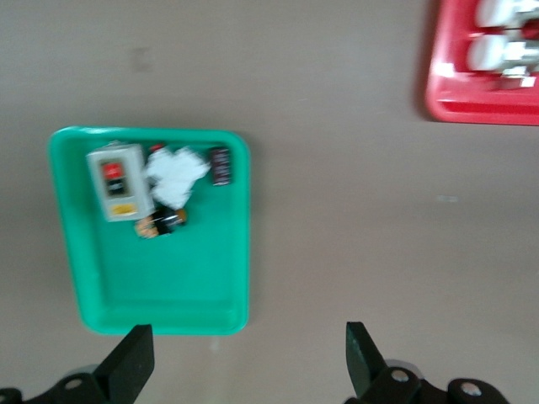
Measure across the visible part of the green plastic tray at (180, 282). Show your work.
Actual size ≈ 26.6 cm
Edges: (64, 231), (248, 231)
Size in the image = 248 - 64 = 184 px
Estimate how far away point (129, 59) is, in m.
0.421
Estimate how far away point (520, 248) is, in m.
0.532
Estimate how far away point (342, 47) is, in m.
0.423
